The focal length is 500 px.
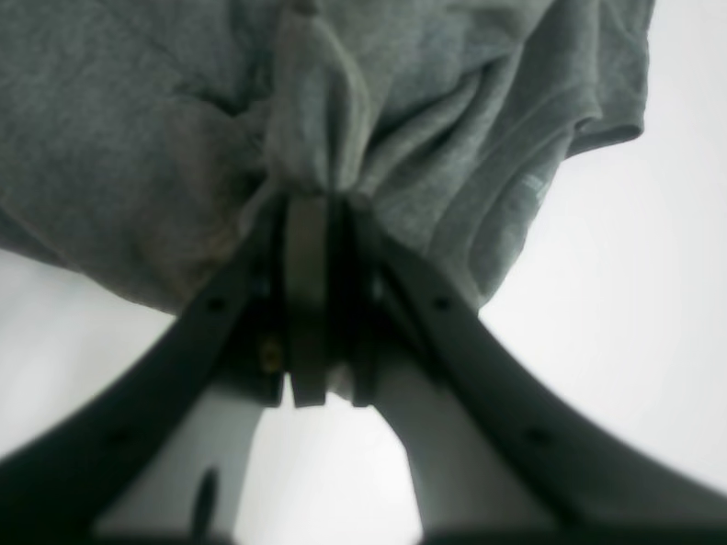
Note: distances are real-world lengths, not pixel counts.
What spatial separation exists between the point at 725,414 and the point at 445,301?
0.313 m

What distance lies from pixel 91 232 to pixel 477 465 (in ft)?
0.430

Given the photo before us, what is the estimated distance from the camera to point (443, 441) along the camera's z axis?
75 mm

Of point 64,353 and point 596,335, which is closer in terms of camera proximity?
point 64,353

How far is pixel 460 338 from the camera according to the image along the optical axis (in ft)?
0.252

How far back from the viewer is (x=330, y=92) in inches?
4.78

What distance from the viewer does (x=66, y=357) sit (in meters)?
0.188

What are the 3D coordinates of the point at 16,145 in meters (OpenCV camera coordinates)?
(-0.102, -0.037, 0.140)

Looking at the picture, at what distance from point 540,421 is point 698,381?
0.301 meters

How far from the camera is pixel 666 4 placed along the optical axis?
29.9cm

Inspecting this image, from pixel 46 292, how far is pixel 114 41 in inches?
3.88

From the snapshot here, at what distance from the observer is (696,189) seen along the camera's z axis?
1.001ft

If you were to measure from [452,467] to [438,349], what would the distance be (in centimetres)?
1.6

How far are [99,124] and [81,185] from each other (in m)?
0.019

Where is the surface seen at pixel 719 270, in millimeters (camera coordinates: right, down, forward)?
(209, -1, 311)

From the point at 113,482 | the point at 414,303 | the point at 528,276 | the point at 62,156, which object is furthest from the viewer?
the point at 528,276

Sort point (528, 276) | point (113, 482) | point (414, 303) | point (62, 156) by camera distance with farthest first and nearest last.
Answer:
point (528, 276) > point (62, 156) > point (414, 303) > point (113, 482)

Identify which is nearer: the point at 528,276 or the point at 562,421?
the point at 562,421

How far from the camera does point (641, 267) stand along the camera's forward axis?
290 millimetres

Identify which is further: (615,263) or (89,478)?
(615,263)

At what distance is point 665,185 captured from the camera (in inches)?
11.69

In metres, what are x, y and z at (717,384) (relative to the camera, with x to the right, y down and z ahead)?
(0.207, 0.066, 0.312)

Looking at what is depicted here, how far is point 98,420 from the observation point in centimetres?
5.9
